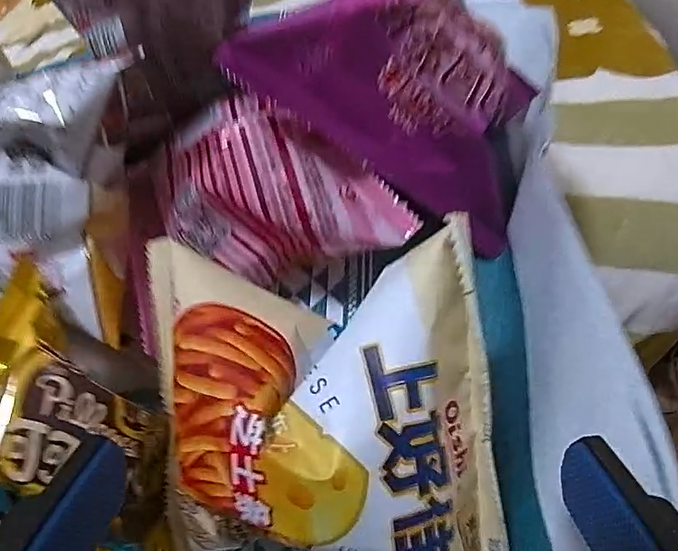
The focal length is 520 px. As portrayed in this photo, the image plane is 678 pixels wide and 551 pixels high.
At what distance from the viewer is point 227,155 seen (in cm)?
20.4

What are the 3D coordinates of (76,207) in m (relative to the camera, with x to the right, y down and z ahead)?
(-0.103, -0.027, 0.183)

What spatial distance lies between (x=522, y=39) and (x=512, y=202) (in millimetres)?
150

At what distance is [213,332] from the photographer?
0.157 meters

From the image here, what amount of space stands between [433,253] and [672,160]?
49.7 centimetres

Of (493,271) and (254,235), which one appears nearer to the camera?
(254,235)

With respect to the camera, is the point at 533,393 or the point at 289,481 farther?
the point at 533,393

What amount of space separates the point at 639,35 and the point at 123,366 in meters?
0.766

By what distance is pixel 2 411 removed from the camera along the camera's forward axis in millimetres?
137

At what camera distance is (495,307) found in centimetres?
22.3

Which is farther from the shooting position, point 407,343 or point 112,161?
point 112,161

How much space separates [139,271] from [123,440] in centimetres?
8.3

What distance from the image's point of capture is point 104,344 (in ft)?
0.613

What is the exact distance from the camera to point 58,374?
5.85 inches

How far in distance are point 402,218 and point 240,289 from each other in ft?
0.240

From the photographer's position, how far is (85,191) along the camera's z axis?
18.5 centimetres

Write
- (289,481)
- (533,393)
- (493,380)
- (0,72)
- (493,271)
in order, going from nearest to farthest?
(289,481)
(533,393)
(493,380)
(493,271)
(0,72)

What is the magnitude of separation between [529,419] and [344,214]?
4.36 inches

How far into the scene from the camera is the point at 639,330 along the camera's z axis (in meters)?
0.502

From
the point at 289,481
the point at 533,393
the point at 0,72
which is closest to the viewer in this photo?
the point at 289,481

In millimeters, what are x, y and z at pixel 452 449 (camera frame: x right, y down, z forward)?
(33, 51, 142)

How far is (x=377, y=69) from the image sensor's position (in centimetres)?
19.2

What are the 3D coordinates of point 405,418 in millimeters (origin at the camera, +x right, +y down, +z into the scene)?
(18, 39, 137)
